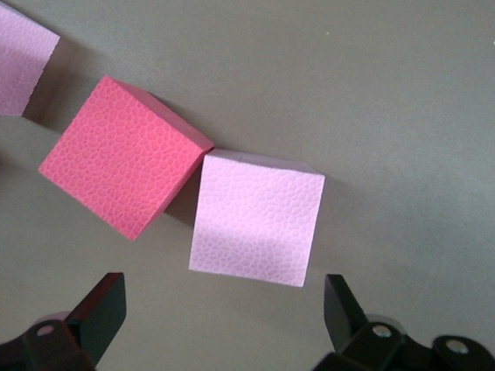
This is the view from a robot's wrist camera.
- Under 0.057 m from my fingertips to the pale pink block at (257,209)? Yes or no?
- Yes.
- Under 0.073 m from my fingertips to the pink cube at (9,49)? Yes or no?
- No.
